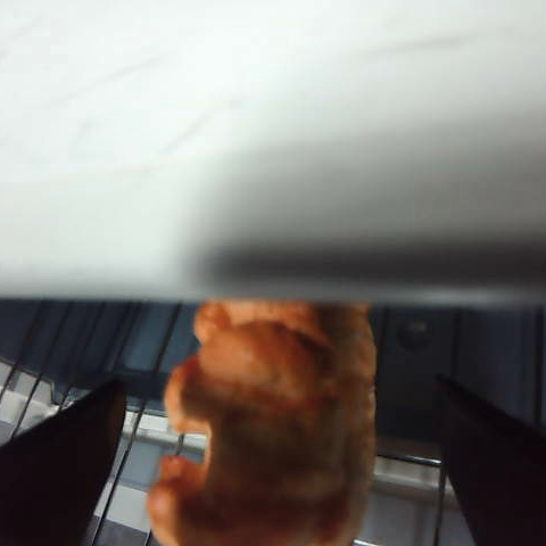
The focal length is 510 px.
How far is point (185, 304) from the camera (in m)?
0.294
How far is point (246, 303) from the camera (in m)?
0.102
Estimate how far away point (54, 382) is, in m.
0.275
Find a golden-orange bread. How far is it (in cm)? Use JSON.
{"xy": [276, 386], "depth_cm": 9.5}
